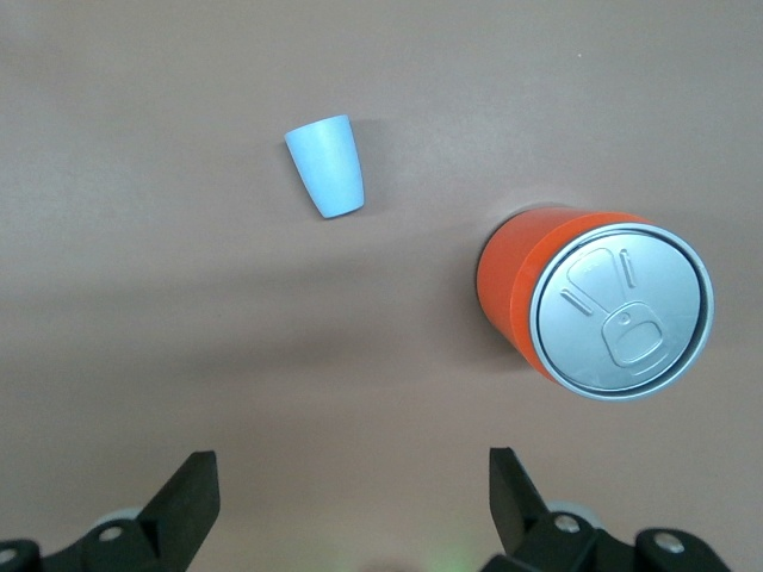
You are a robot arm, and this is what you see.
The physical width of the light-blue cup comes out to 70 mm.
The object referred to as the light-blue cup is roughly 108 mm long.
